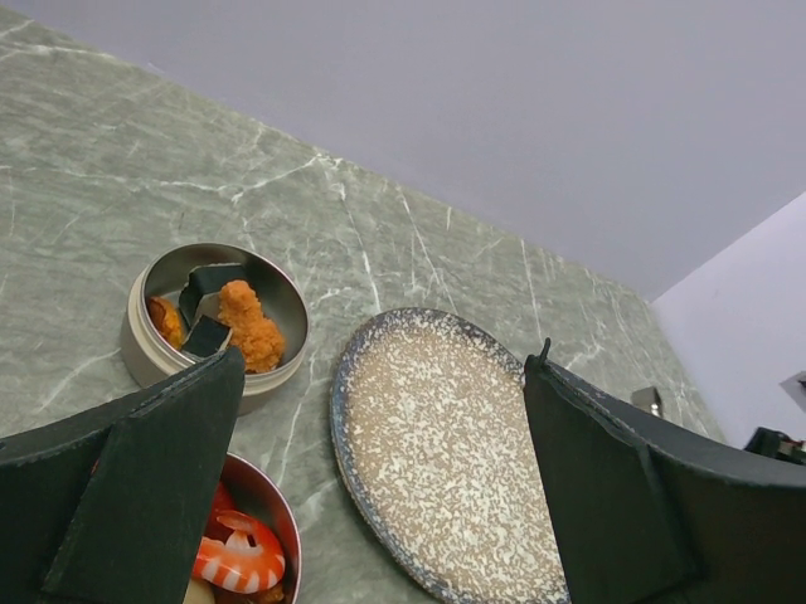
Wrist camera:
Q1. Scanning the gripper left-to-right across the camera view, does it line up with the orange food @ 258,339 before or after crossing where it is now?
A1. Before.

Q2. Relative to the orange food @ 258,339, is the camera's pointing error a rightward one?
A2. Yes.

